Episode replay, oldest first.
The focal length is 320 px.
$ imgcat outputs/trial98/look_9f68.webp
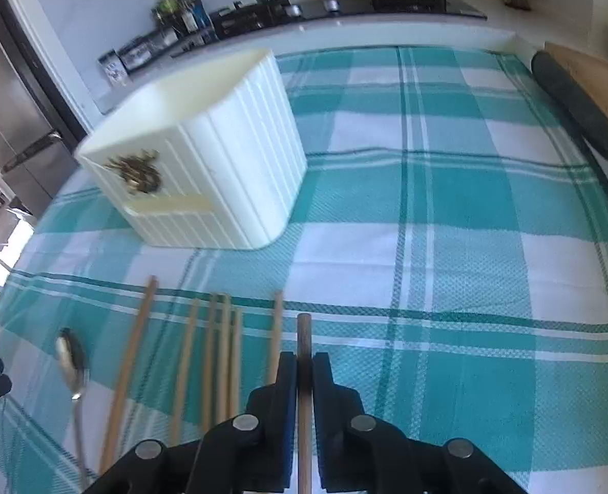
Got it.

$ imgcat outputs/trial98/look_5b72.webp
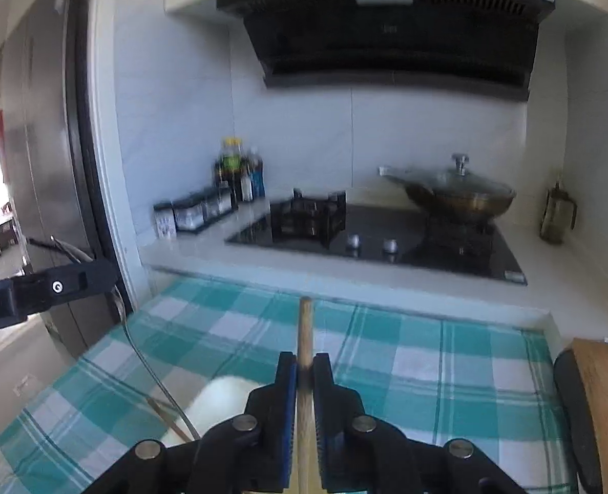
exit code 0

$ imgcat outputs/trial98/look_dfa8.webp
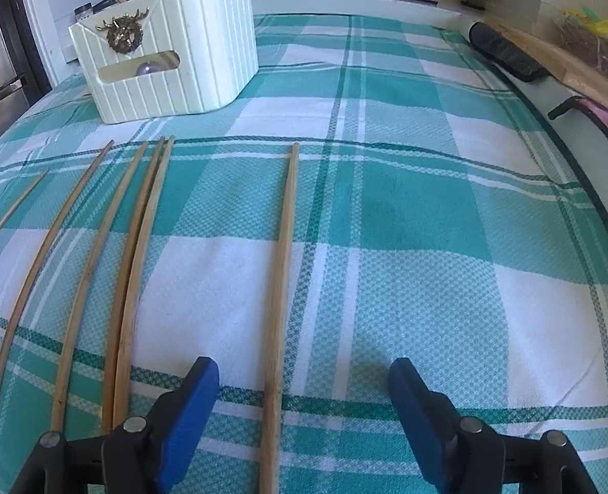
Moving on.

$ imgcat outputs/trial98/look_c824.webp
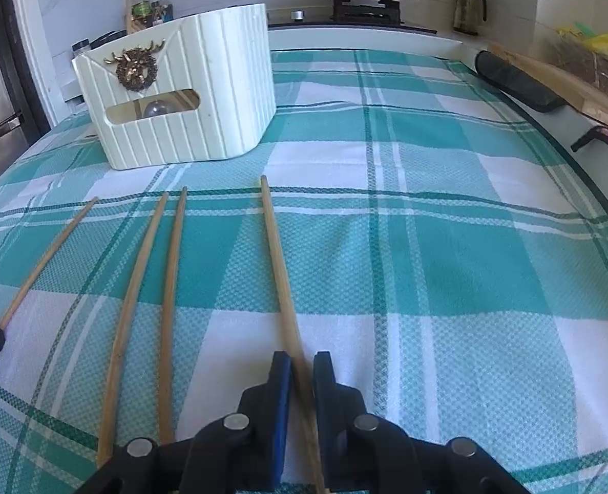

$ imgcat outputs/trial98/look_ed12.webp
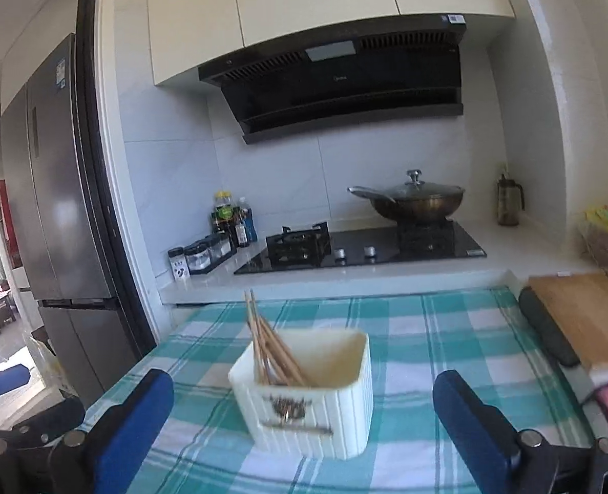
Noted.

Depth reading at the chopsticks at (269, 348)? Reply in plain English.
Looks like 42.7 cm.
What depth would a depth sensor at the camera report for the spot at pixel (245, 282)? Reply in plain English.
I'd say 89.6 cm.
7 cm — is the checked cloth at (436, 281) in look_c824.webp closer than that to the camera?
no
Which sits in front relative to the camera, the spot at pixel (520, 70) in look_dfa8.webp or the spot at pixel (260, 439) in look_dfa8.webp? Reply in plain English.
The spot at pixel (260, 439) in look_dfa8.webp is closer.
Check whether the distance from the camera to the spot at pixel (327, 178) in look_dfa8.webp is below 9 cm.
no
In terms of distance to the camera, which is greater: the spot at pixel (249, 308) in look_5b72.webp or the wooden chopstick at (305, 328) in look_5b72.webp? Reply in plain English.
The spot at pixel (249, 308) in look_5b72.webp, by depth.
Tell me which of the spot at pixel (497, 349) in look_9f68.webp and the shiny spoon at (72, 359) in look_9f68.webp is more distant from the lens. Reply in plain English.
The shiny spoon at (72, 359) in look_9f68.webp, by depth.
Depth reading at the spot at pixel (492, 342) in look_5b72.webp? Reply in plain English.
About 48.8 cm.
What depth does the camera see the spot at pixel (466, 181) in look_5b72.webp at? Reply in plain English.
It's 69.5 cm away.
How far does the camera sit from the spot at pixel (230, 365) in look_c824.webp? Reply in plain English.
Roughly 12.6 cm from the viewpoint.
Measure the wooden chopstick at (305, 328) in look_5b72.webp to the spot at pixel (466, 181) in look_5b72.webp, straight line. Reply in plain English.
It comes to 72.3 cm.
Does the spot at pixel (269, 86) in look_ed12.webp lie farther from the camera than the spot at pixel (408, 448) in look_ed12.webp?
yes
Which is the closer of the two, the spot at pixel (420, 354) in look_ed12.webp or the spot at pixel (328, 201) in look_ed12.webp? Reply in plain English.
The spot at pixel (420, 354) in look_ed12.webp is closer to the camera.
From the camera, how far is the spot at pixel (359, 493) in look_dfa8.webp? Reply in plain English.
Roughly 8.7 cm.
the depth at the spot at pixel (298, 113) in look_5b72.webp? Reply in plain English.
About 110.5 cm.
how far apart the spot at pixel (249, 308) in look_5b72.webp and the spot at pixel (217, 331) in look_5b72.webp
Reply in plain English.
About 8.9 cm.
